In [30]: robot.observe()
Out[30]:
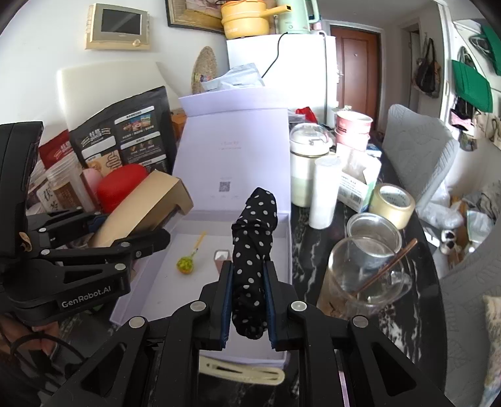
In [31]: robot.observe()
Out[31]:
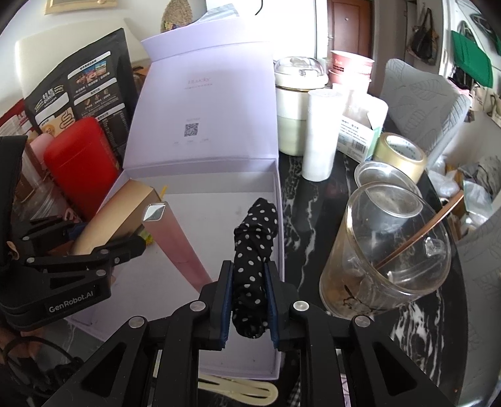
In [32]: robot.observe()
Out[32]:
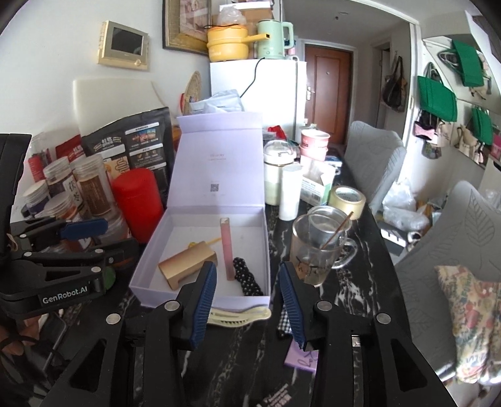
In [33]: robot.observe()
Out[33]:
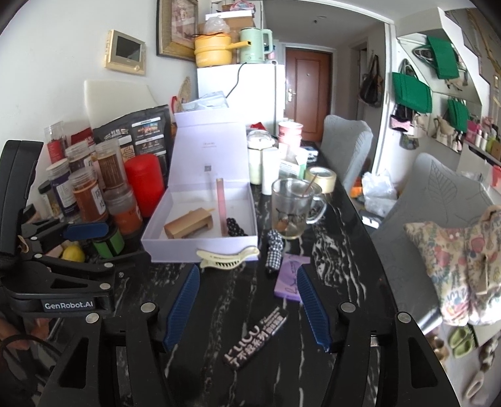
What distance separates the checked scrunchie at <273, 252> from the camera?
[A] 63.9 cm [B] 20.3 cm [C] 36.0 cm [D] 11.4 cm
[C] 36.0 cm
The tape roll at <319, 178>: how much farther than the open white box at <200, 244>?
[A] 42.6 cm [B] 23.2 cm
[B] 23.2 cm
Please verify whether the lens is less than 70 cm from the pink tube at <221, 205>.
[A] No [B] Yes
[B] Yes
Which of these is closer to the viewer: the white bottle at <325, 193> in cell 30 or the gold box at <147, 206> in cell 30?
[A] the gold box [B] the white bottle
[A] the gold box
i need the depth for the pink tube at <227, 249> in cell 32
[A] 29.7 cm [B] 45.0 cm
[A] 29.7 cm
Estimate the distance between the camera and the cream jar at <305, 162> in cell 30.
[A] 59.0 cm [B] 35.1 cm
[B] 35.1 cm
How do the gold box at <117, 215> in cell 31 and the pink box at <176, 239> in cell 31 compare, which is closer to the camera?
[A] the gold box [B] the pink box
[B] the pink box
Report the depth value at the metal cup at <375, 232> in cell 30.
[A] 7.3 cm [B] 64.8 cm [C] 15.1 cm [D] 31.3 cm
[D] 31.3 cm
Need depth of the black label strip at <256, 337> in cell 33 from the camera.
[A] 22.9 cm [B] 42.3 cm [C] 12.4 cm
[A] 22.9 cm
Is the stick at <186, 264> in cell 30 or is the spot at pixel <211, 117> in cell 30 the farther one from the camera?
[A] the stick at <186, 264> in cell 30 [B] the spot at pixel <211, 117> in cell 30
[B] the spot at pixel <211, 117> in cell 30
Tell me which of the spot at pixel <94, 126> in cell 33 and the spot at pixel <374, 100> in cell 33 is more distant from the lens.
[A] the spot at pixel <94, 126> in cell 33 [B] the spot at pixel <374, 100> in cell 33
[B] the spot at pixel <374, 100> in cell 33
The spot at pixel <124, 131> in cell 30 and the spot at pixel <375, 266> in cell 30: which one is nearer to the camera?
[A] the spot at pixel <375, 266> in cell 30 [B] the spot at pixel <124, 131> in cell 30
[A] the spot at pixel <375, 266> in cell 30
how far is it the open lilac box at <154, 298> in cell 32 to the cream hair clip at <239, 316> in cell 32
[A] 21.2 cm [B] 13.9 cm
[B] 13.9 cm
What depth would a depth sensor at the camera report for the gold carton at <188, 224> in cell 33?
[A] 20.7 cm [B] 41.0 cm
[B] 41.0 cm
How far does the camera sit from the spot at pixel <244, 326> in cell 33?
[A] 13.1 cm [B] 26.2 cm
[B] 26.2 cm
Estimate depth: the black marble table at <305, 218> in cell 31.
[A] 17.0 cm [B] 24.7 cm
[B] 24.7 cm
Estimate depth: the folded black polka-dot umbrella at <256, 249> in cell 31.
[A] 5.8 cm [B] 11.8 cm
[B] 11.8 cm
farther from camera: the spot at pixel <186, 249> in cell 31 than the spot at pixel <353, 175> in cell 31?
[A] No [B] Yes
[A] No
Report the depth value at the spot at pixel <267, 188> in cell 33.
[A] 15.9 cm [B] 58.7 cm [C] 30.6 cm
[B] 58.7 cm
